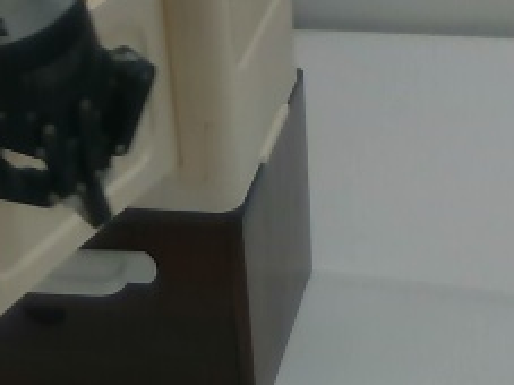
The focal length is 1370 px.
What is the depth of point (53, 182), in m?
0.802
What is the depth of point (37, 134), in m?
0.763
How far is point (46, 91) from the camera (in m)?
0.716
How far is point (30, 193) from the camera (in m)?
0.784
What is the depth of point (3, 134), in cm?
75.0
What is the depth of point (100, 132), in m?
0.783
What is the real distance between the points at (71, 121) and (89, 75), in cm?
4.9
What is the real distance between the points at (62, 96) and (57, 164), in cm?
6.2
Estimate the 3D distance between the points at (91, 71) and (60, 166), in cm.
7.0
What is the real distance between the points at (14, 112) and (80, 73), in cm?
4.0
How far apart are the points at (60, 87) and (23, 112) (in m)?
0.024
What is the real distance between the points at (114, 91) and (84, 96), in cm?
4.5
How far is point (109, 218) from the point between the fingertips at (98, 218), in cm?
1.2
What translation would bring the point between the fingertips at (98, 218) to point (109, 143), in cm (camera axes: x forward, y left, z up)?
-4.1, -0.6, 4.1
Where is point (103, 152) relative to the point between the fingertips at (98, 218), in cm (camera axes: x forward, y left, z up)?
-4.8, -0.2, 3.5
